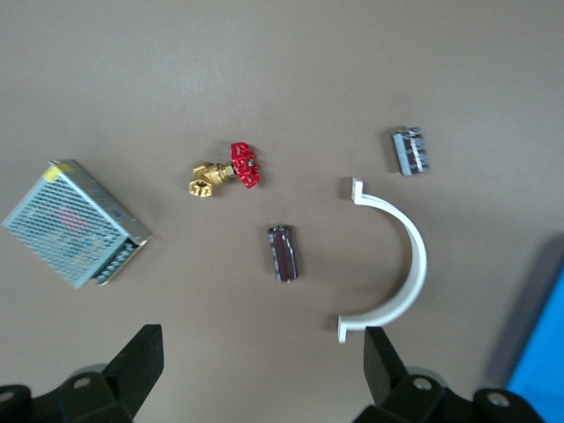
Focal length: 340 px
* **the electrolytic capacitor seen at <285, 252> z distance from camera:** 400 mm.
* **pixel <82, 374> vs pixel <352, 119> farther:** Pixel <352, 119>.
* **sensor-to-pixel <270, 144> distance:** 390 mm.
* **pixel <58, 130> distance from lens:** 394 mm.
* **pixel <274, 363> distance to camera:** 458 mm.
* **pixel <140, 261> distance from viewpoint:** 430 mm.
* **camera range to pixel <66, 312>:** 450 mm.
